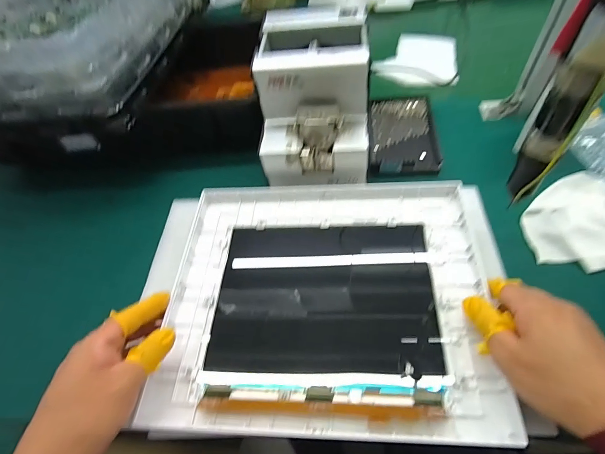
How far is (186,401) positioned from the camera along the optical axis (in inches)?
11.26

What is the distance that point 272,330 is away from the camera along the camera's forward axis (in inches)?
47.25

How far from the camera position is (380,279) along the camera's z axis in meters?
1.025

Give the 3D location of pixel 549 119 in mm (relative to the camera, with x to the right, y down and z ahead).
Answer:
(191, -83, 249)

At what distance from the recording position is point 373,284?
1039 millimetres

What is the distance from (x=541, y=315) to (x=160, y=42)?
21.83 inches

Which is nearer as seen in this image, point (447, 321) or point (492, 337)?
point (492, 337)

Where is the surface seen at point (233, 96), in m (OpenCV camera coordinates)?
(-0.119, -0.229, 0.592)

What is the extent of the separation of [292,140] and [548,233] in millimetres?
302

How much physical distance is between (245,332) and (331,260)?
0.502 metres

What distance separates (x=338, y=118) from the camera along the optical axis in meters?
0.357

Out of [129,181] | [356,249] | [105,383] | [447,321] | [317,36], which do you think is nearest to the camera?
[105,383]

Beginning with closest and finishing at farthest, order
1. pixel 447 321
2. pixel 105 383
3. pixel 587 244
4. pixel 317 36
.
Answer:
pixel 105 383, pixel 447 321, pixel 587 244, pixel 317 36

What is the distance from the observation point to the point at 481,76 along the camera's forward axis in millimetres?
536

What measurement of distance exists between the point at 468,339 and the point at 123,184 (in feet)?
2.173

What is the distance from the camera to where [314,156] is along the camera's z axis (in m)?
0.373

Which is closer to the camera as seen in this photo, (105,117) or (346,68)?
(346,68)

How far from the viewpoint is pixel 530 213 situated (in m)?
0.369

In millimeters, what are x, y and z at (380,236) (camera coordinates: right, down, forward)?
(232, 30, 952)

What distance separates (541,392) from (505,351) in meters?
0.032

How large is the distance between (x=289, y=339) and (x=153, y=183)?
75.7cm

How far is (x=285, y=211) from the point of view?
1.292ft

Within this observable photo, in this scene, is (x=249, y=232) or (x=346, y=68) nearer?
(x=346, y=68)
